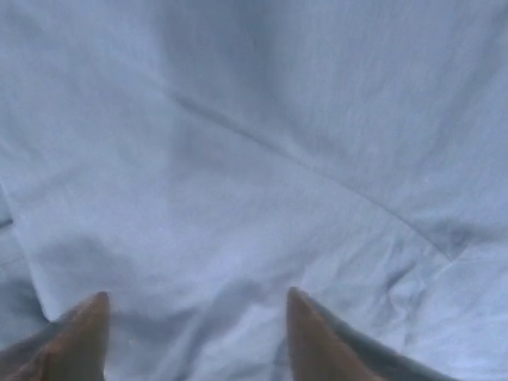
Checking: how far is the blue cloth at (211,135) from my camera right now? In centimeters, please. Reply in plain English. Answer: Close to 19.5 centimetres.
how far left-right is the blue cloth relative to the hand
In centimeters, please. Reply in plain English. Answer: 0.6 centimetres right, roughly.
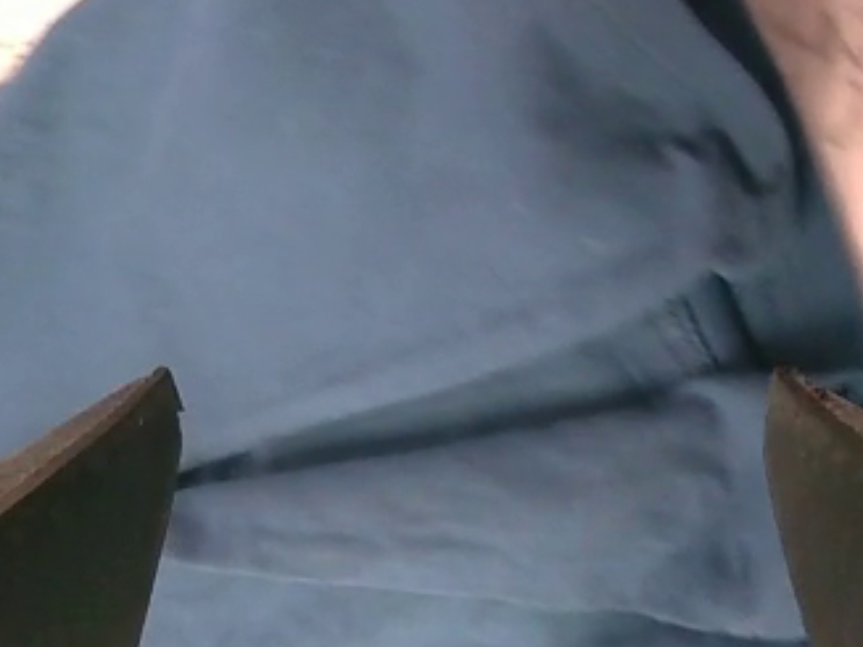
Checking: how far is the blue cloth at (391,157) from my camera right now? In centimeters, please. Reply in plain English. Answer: Close to 21.5 centimetres.
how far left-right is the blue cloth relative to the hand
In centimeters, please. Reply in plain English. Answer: 1.7 centimetres left, roughly.
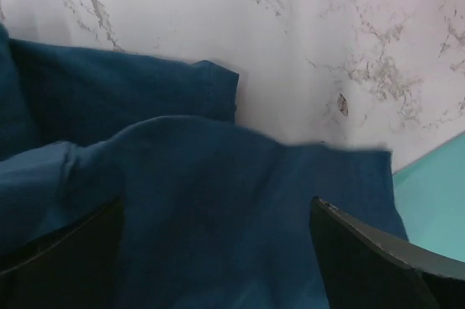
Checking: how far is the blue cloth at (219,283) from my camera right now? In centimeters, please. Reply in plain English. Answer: Close to 21.3 centimetres.
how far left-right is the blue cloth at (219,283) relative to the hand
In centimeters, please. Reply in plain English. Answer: 0.2 centimetres right, roughly.
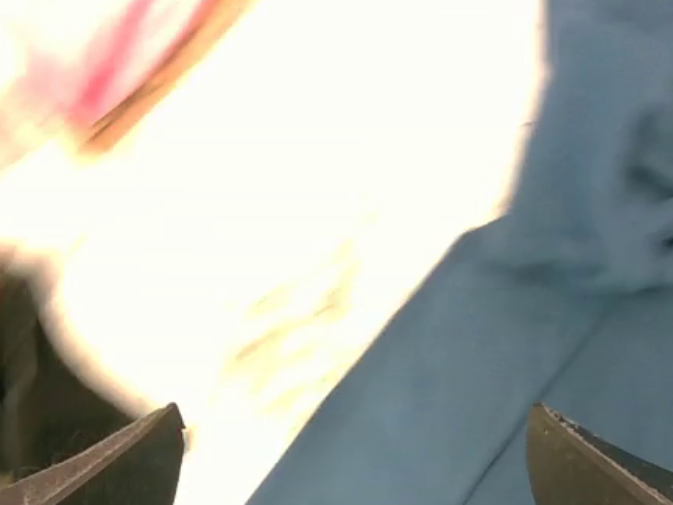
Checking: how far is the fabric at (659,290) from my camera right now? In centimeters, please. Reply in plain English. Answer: Close to 35.2 centimetres.
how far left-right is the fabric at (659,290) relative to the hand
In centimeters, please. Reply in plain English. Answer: 17.7 centimetres right, roughly.
